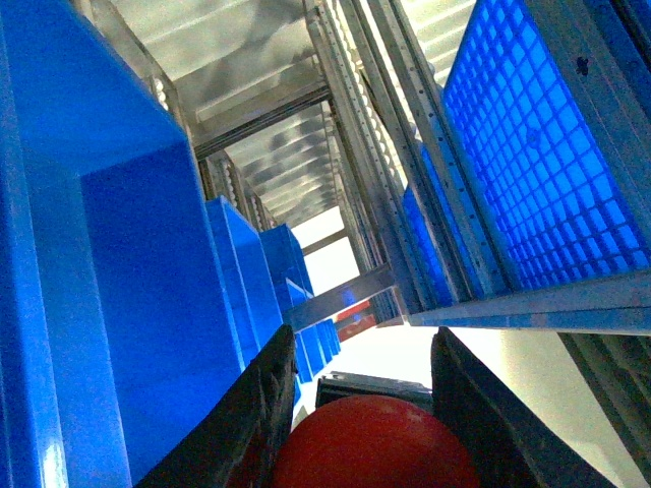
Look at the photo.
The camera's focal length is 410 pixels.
depth of point [269, 102]
Approximately 130.8 centimetres.
depth of the red button near [376, 447]
Approximately 6.7 centimetres.
depth of point [628, 128]
Approximately 22.4 centimetres.
depth of point [50, 470]
Approximately 18.7 centimetres.
depth of point [499, 412]
Approximately 6.8 centimetres.
